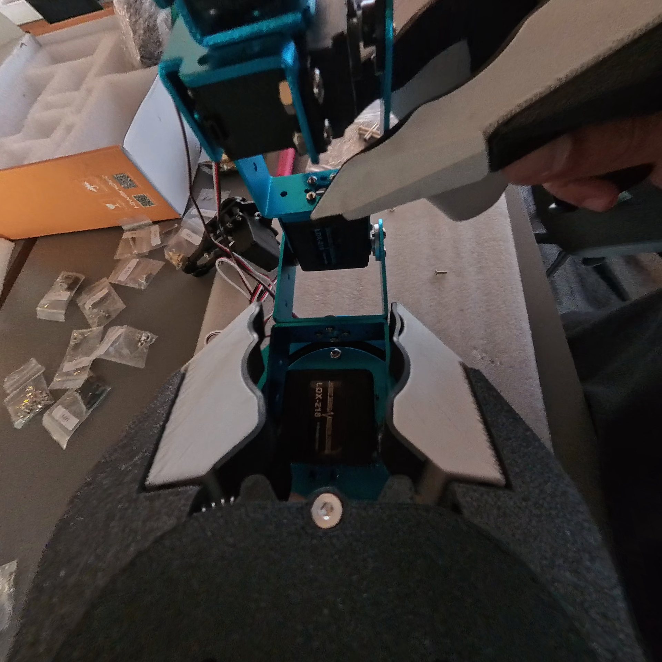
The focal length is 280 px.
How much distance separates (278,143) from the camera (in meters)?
0.082

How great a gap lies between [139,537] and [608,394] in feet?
0.840

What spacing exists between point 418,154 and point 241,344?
0.277 ft

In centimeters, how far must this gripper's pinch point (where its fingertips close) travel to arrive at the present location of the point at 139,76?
43.1

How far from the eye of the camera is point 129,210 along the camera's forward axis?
1.044 feet

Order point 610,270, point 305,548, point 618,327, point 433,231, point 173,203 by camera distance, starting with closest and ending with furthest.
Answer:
1. point 305,548
2. point 618,327
3. point 433,231
4. point 173,203
5. point 610,270

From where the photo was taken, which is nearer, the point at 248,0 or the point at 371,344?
the point at 248,0

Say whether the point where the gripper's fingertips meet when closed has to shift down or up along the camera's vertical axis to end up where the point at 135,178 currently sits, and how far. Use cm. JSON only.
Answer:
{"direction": "up", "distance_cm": 13.9}

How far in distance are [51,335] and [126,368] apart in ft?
0.372

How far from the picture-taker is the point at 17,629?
200mm

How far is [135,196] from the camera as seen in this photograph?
300 mm

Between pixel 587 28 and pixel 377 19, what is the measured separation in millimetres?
49

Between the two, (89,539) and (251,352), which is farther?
(251,352)

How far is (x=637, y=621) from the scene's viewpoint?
0.149 meters

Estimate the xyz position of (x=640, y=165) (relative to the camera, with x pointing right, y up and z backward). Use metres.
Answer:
(0.119, 0.064, -0.107)

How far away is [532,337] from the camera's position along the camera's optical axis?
21.3 cm

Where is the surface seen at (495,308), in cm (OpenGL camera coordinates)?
(13.2, 1.8, -22.4)

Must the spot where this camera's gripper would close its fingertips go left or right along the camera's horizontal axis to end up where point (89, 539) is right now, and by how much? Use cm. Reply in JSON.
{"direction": "left", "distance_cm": 4.4}

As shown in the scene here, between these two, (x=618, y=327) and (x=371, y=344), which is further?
(x=618, y=327)

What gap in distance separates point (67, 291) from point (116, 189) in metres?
0.130

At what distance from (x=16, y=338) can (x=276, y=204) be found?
378mm

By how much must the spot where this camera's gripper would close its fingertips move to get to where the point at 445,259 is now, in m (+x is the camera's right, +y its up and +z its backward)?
(0.102, 0.049, -0.095)

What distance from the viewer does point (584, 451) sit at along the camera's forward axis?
0.181m

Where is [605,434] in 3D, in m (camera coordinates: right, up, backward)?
(0.178, -0.067, -0.180)

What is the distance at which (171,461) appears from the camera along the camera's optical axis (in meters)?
0.064

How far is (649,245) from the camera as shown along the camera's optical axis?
85.8cm

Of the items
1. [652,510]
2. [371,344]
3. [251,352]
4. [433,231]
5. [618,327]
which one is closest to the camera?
[251,352]
